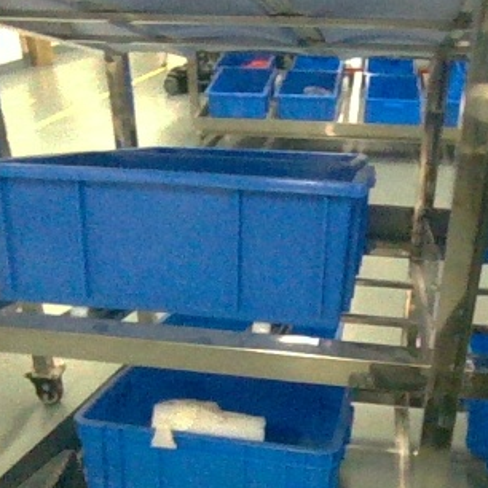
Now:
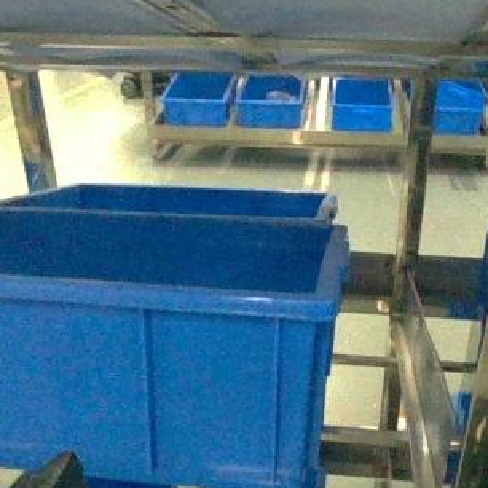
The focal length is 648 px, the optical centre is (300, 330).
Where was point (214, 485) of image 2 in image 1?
[279, 319]
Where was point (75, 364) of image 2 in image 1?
[190, 231]
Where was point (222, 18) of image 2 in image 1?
[296, 1]
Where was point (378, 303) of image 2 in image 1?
[400, 249]
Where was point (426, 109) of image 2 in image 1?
[440, 91]
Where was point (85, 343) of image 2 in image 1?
[198, 216]
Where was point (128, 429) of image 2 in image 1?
[223, 279]
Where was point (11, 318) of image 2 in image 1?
[150, 199]
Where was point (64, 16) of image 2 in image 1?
[189, 2]
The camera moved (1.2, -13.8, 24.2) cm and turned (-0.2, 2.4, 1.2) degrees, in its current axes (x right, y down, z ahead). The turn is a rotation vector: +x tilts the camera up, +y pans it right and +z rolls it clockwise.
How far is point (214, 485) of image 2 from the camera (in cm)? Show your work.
Match in image 1: (279, 319)
Lens distortion: small
Without the rotation = (279, 319) rotated by (0.2, -2.4, -1.2) degrees = (252, 317)
Shift in y = 317 - 485 = -168 px
Pixels from centre = 317 - 330 = -13 px
Depth = (focal length * move down - pixels from centre * move ahead) / shift = (648 * (-13.8) - (-13) * 24.2) / (-168) = (-8942.4 - (-314.6)) / (-168) = -8627.8 / (-168) = 51.4 cm
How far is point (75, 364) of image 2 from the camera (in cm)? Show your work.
Match in image 1: (190, 231)
Lens distortion: small
Without the rotation = (190, 231) rotated by (0.2, -2.4, -1.2) degrees = (160, 231)
Shift in y = 231 - 364 = -133 px
Pixels from centre = 231 - 330 = -99 px
Depth = (focal length * move down - pixels from centre * move ahead) / shift = (648 * (-13.8) - (-99) * 24.2) / (-133) = (-8942.4 - (-2395.8)) / (-133) = -6546.6 / (-133) = 49.2 cm
